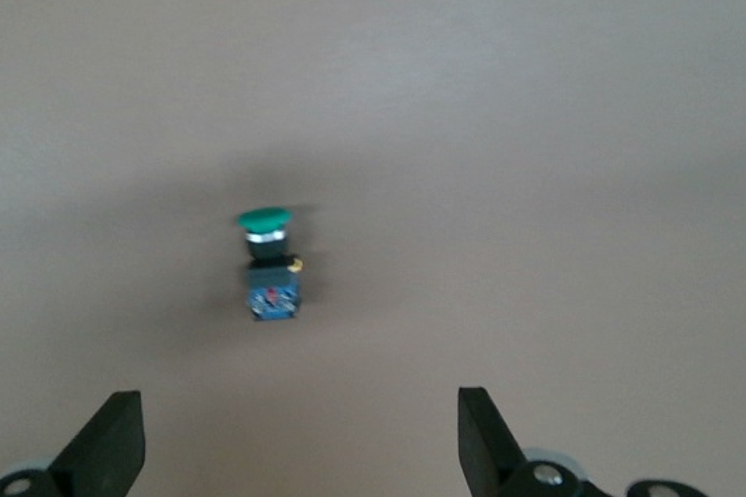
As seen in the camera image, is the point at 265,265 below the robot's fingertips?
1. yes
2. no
2
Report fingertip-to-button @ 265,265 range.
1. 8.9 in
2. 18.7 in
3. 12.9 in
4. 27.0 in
1
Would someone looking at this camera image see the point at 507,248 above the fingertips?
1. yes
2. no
1
